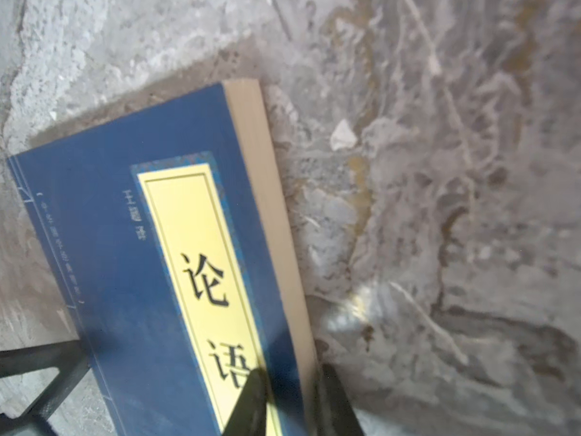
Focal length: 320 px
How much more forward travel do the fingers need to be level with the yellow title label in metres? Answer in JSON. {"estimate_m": 0.014}
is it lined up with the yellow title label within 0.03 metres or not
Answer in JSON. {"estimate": false}
